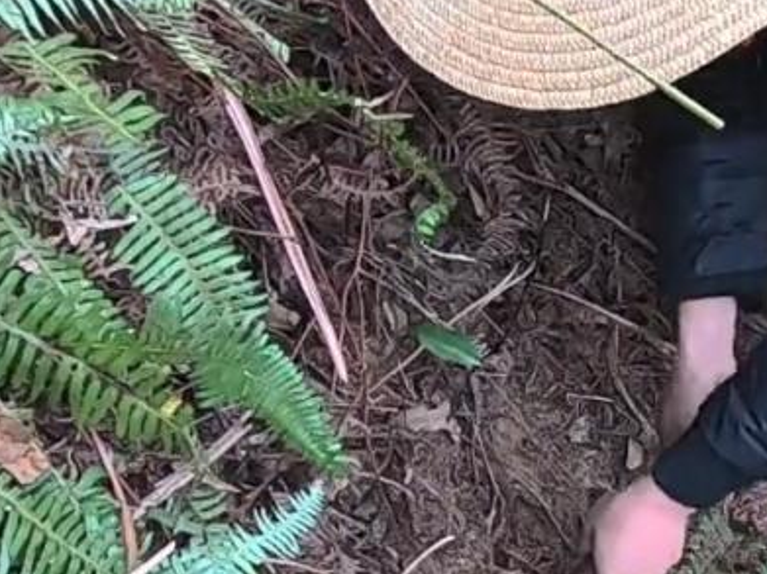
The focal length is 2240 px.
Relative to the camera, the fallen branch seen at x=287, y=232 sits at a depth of 176.2 cm.
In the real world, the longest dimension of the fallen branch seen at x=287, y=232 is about 24.9 cm.
